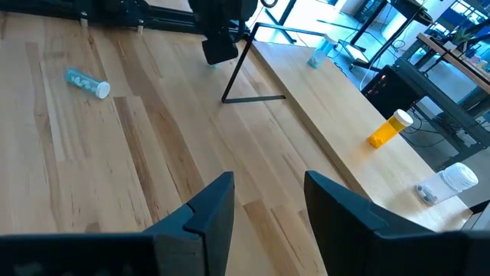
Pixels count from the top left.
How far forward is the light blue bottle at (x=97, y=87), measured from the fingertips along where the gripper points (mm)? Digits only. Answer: 298
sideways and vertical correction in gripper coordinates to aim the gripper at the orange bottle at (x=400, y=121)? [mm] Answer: 196 to the right; 41 down
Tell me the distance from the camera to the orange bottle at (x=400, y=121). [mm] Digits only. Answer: 339
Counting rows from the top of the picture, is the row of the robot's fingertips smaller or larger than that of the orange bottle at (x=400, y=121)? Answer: larger
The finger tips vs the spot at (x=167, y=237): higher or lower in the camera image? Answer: higher
